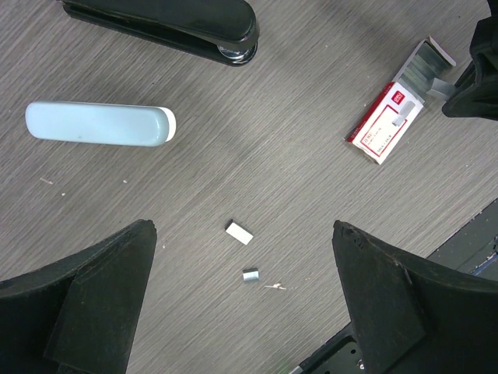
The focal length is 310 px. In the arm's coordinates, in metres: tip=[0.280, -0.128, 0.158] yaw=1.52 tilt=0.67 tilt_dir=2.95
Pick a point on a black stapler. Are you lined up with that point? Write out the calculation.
Black stapler: at (219, 30)
Where the gripper would land if lowered vertically: (226, 174)
Offset right in the image ≈ -0.008 m
Offset up in the image ≈ 0.107 m
Image right, in the arm's axes = (cos(yaw), sin(yaw)) = (cos(1.52), sin(1.52)) = (0.051, 0.999)
Image up, in the arm's axes = (-sin(yaw), cos(yaw)) = (-0.999, 0.051)
Move = offset right * image right + offset up * image up = -0.008 * (0.051, 0.999) + 0.107 * (-0.999, 0.051) = (-0.107, -0.003) m
Target = tip + move = (0.280, -0.128) + (-0.107, -0.003) = (0.173, -0.131) m
Length of the move = sqrt((-0.107)^2 + (-0.003)^2) = 0.107 m
Lined up (within 0.02 m)? 0.107 >= 0.02, so no
